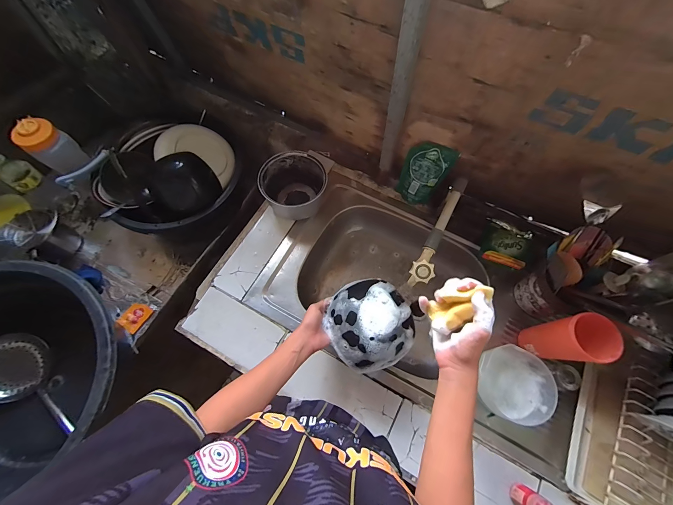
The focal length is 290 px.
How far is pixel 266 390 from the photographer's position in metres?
0.46

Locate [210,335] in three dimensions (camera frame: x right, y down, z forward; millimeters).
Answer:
(-304, 200, 689)

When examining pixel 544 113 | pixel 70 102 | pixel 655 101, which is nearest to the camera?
pixel 655 101

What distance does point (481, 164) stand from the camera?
27.08 inches

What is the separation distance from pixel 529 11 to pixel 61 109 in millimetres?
1457

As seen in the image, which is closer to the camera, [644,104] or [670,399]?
[644,104]

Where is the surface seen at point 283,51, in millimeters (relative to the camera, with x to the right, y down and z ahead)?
(-126, -480, 684)

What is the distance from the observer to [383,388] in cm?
64.4

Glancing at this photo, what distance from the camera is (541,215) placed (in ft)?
2.48

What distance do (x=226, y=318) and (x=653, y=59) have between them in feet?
2.85

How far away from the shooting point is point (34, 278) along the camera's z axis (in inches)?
28.98

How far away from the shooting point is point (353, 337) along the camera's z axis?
54.1cm

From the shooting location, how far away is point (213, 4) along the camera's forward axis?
0.69 meters

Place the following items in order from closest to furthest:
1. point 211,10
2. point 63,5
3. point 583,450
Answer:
point 583,450 → point 211,10 → point 63,5

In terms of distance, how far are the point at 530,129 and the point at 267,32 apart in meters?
0.61

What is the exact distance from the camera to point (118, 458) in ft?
0.84

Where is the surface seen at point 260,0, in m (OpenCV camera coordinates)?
(-0.159, -0.531, 0.603)

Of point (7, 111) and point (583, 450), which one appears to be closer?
point (583, 450)

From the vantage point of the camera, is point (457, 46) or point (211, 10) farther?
point (211, 10)

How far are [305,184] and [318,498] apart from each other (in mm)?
717

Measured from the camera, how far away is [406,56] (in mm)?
503

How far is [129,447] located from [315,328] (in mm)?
328

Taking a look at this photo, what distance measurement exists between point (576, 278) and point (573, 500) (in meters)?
0.44
